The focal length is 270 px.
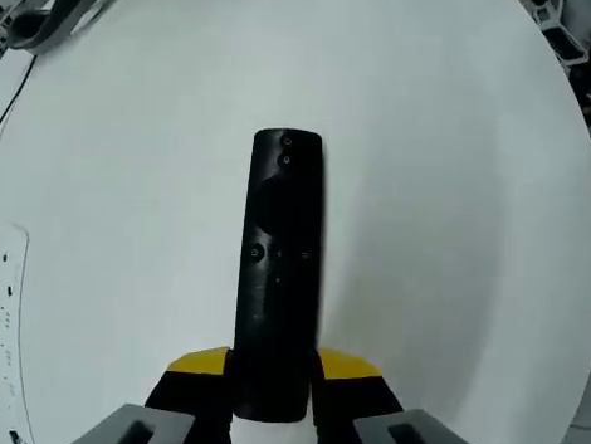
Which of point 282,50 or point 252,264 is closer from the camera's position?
point 252,264

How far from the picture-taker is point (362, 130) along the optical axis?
159mm

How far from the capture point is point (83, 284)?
0.457ft

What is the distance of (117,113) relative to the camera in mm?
164

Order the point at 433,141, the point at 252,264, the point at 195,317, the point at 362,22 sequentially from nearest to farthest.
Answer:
the point at 252,264, the point at 195,317, the point at 433,141, the point at 362,22

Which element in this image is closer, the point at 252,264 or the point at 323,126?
the point at 252,264

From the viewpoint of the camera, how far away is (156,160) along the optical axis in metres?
0.155

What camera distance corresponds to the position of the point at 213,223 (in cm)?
14.8

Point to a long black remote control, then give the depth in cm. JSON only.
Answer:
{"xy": [274, 267], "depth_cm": 11.5}

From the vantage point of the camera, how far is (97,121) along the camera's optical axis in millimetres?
164

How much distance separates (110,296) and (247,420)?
0.118 metres

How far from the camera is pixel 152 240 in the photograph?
0.146 metres

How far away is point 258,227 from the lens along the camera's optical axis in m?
0.119

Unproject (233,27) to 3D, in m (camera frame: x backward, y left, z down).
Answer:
(-0.180, 0.050, -0.169)

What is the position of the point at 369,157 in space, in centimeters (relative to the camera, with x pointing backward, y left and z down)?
(-15.5, -4.5, -3.9)

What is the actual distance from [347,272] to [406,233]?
4.2 cm

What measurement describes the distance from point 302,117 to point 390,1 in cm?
18.9

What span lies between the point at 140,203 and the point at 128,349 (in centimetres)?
9.7

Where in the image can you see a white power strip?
(8, 311)

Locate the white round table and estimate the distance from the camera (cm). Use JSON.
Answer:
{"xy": [450, 146], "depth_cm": 15.7}
